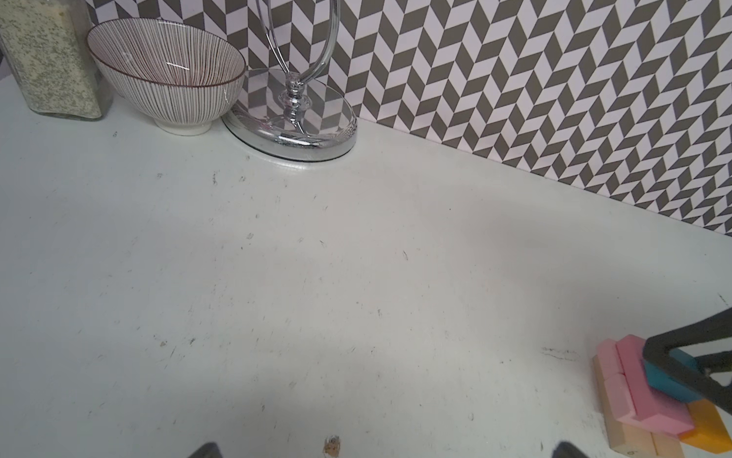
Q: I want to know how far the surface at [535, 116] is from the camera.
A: About 17.9 in from the camera.
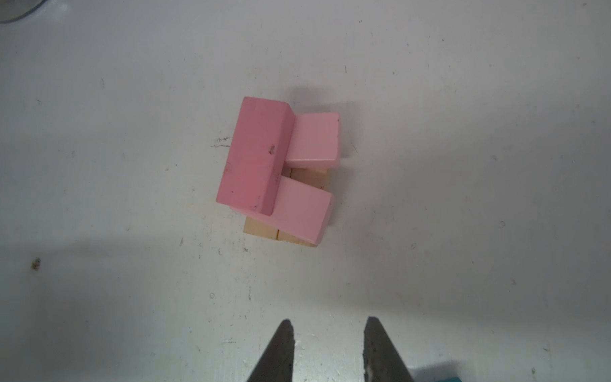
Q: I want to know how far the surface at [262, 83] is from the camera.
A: About 7.4 in from the camera.
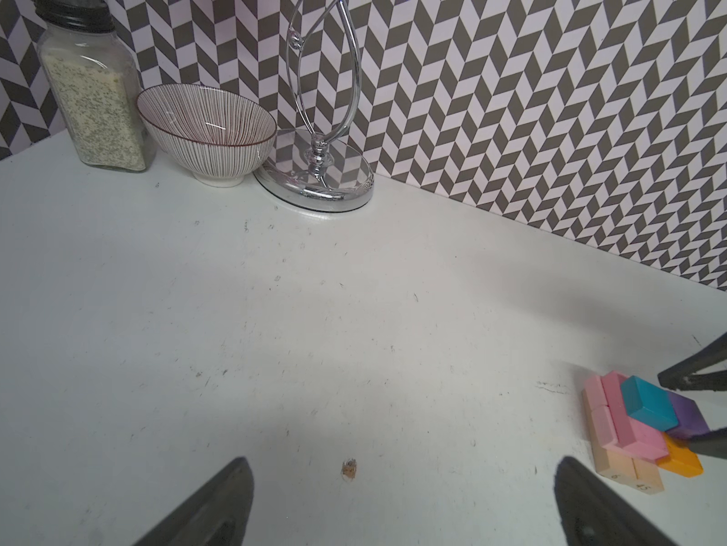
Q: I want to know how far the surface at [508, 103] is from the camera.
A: About 15.9 in from the camera.
